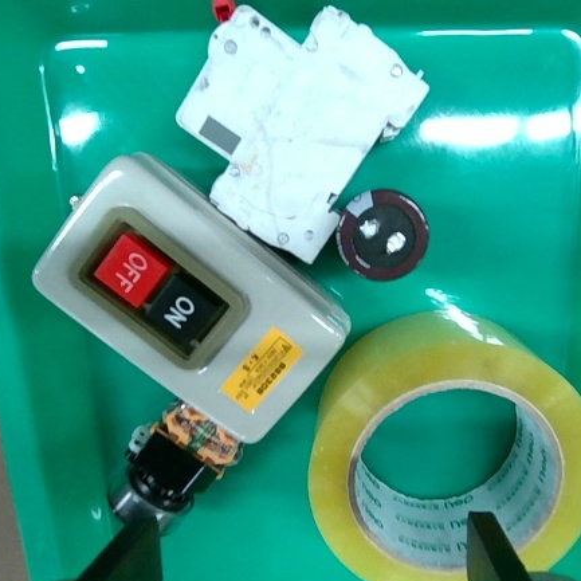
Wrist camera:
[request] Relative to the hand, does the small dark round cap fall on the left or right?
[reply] Should be right.
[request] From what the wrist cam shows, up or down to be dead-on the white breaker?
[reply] Looks like up.
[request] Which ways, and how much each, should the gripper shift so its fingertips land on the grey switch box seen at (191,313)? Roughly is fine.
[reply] To get to the grey switch box: 4 centimeters left, 7 centimeters up and 1 centimeter forward.
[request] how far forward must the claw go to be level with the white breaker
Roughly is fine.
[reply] I'd say 2 centimeters.
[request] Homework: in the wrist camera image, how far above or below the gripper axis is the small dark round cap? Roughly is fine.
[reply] I'd say 9 centimeters up.
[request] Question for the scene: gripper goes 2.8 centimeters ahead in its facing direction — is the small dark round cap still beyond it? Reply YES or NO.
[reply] NO
